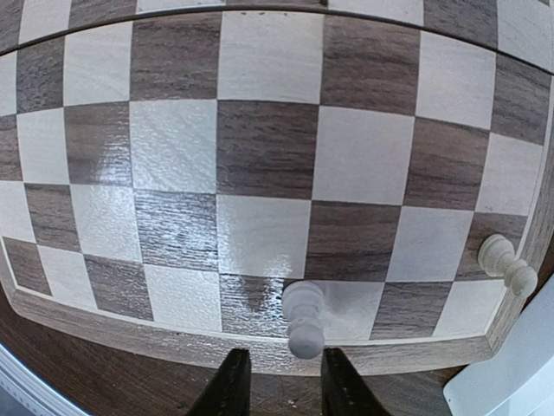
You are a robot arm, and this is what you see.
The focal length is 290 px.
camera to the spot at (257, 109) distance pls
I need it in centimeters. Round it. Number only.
8

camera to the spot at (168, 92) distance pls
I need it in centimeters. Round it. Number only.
8

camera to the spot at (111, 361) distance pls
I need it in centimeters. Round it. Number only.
16

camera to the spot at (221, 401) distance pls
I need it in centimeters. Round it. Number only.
6

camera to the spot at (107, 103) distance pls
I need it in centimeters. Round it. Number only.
8

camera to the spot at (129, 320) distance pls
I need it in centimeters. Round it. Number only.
11

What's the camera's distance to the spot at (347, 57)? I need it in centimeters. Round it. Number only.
8

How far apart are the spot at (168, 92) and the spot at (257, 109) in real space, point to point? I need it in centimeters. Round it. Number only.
3

